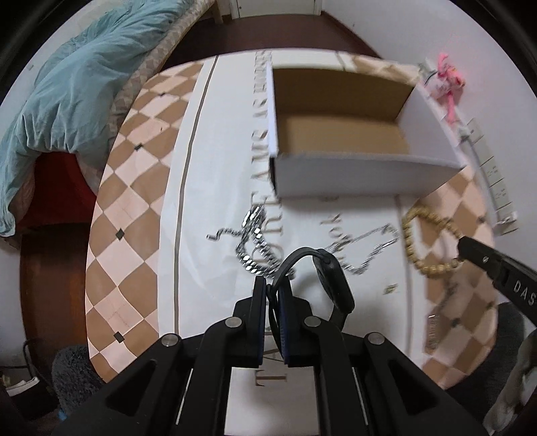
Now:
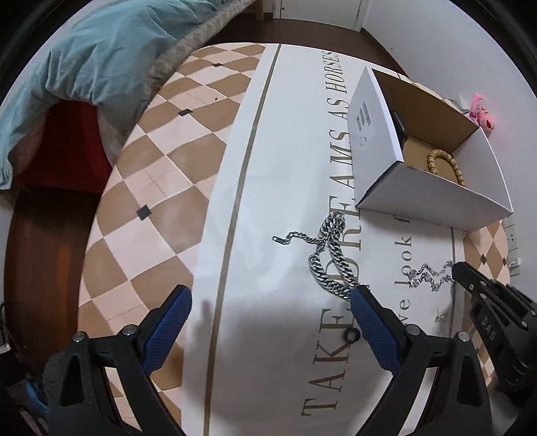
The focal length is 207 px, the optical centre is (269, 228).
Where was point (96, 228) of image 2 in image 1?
[90, 253]
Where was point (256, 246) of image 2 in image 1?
[196, 245]
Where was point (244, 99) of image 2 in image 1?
[182, 124]
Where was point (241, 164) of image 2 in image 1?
[180, 182]
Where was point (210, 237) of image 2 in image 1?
[164, 244]
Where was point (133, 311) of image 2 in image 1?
[122, 309]
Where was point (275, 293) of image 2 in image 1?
[213, 280]
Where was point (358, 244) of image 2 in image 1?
[280, 229]
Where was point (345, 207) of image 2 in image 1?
[265, 199]
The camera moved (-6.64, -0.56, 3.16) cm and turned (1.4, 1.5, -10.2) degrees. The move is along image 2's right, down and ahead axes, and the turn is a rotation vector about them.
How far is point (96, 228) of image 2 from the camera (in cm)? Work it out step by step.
In image 1: (90, 253)
Lens distortion: too large to triangulate
Depth ≈ 14.8 cm
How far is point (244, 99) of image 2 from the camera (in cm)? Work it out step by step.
In image 1: (182, 124)
Lens distortion: too large to triangulate
Depth ≈ 19.7 cm
